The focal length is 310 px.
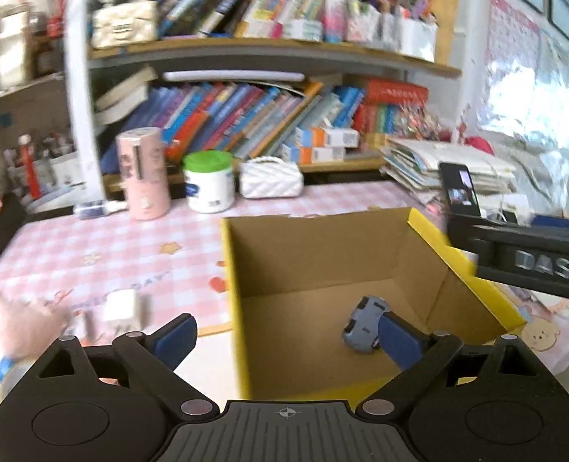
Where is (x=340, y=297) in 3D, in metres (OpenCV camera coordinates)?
(0.072, 0.086, 0.391)

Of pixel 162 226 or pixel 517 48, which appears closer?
pixel 162 226

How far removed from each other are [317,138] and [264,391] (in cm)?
56.8

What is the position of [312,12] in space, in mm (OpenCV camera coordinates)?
(61, -498, 577)

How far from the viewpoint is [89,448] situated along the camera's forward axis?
4.0cm

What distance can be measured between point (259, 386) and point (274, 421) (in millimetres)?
251

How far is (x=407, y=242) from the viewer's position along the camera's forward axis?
1.249ft

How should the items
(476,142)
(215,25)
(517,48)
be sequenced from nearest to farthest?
(215,25), (476,142), (517,48)

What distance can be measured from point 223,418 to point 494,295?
27.3 centimetres

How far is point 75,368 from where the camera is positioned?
6.5cm

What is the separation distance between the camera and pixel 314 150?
0.702m

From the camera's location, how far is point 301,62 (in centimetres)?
70.4

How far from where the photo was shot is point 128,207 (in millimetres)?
561

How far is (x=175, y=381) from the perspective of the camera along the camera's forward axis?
68mm

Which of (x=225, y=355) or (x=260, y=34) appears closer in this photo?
(x=225, y=355)

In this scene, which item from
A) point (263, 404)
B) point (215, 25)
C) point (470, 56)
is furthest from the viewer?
point (470, 56)

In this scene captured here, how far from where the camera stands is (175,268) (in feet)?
1.408

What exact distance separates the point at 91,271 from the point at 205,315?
0.211 m

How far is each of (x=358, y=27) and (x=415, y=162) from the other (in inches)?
12.97

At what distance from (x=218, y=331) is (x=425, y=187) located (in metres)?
0.492

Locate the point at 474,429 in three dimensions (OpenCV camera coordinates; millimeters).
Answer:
(38, 40, 44)

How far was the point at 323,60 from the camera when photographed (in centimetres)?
73.6
